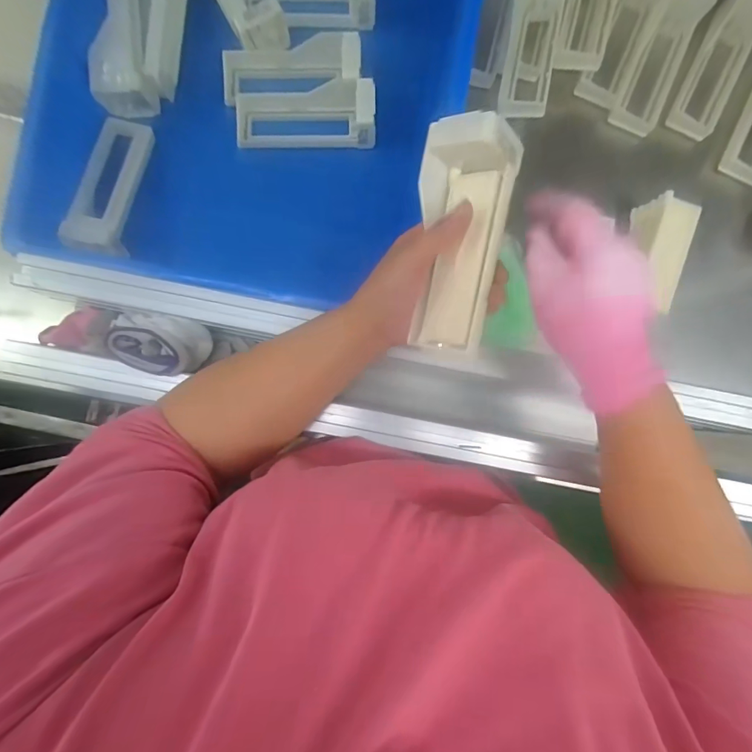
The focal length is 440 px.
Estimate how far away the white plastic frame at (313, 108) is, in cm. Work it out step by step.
Edges: (235, 113), (375, 113)
Physical size ≈ 15.5 cm
Size in pixels = 375 - 235 = 140 px
Depth = focal length × physical size / size in pixels = 440 × 15.5 / 140 = 48.7 cm
